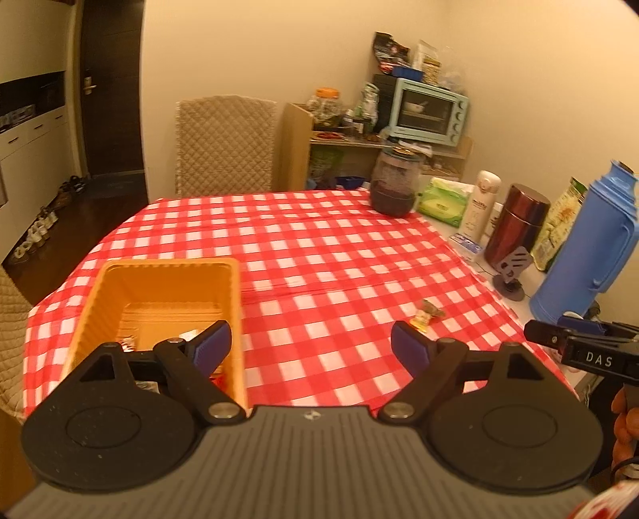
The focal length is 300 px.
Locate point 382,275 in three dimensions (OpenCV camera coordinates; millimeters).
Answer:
(131, 44, 535)

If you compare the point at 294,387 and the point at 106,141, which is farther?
the point at 106,141

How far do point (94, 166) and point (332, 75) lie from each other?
8.972 feet

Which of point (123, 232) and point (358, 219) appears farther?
point (358, 219)

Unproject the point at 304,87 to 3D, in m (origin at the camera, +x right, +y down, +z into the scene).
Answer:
(-0.035, -0.825, 1.335)

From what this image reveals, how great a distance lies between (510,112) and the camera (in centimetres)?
103.3

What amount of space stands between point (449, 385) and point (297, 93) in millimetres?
1527

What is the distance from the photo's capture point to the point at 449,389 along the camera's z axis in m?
0.071

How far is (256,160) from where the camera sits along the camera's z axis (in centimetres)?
126.5

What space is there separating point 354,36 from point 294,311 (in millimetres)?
1469

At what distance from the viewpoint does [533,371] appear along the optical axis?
6.6 cm

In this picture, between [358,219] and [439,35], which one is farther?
[439,35]

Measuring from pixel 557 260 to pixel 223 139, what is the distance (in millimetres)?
1237

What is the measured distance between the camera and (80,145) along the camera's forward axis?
225.4 cm

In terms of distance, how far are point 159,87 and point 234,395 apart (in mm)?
1427

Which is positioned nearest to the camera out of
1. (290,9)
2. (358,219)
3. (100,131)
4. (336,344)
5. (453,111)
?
(336,344)

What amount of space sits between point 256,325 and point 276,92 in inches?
50.18

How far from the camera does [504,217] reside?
570mm

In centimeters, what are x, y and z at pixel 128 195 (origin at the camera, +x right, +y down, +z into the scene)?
(-165.1, -51.4, 229.9)

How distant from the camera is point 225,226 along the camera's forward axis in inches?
24.01

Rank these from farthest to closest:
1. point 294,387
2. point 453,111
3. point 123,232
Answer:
1. point 453,111
2. point 123,232
3. point 294,387

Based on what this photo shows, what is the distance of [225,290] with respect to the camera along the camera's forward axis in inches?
16.33

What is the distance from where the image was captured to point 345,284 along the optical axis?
0.505 metres
